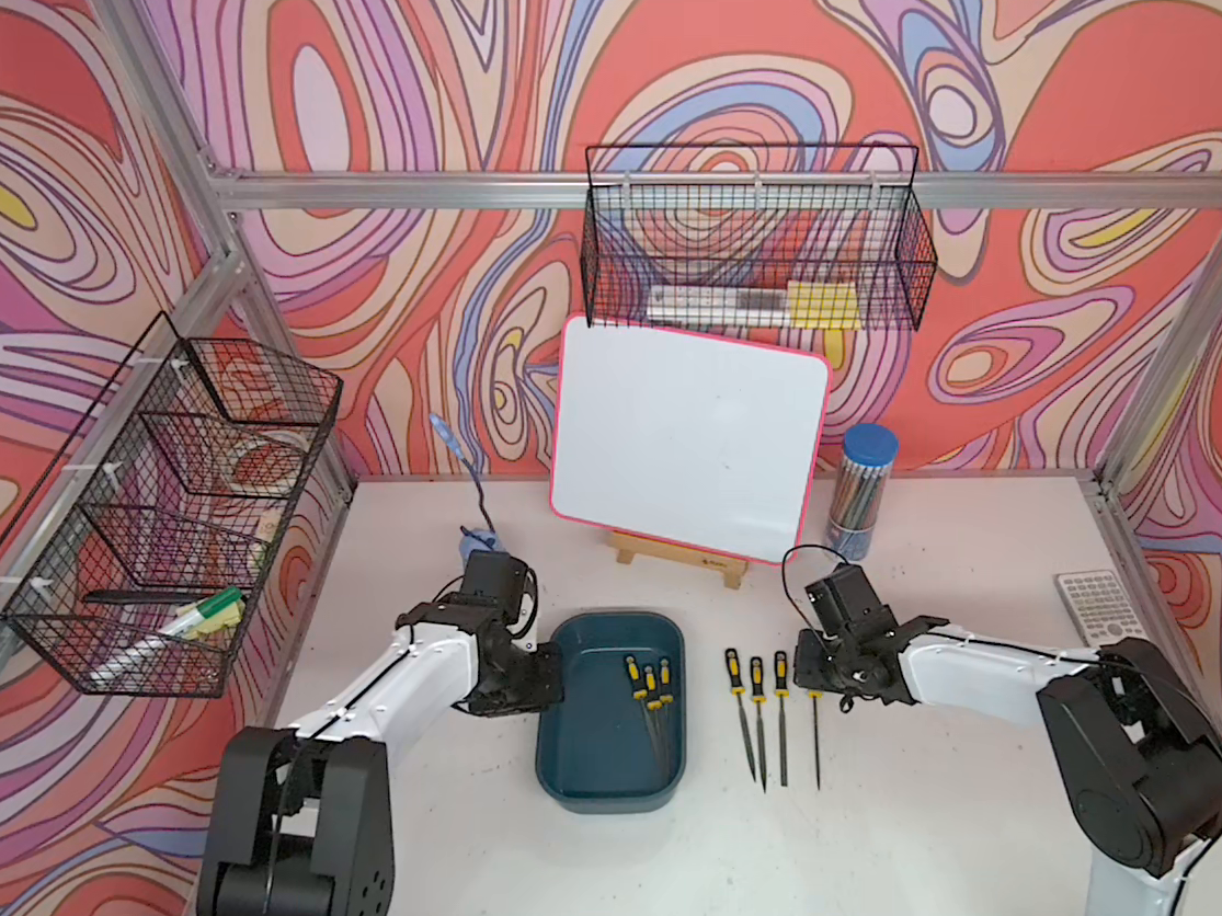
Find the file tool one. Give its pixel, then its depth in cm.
(739, 689), 99.0 cm
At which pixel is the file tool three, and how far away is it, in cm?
(779, 659), 101.2 cm
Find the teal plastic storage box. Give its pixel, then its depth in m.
(600, 750), 0.922 m
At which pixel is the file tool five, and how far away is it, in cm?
(663, 666), 100.1 cm
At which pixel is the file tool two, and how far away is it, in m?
(757, 674), 0.999 m
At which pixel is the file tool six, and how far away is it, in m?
(640, 694), 0.984 m
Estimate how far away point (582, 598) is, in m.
1.105
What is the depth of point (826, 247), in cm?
98.7
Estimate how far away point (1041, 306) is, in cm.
104.5
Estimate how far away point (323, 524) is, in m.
1.217
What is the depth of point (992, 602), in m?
1.087
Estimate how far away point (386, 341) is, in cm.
108.3
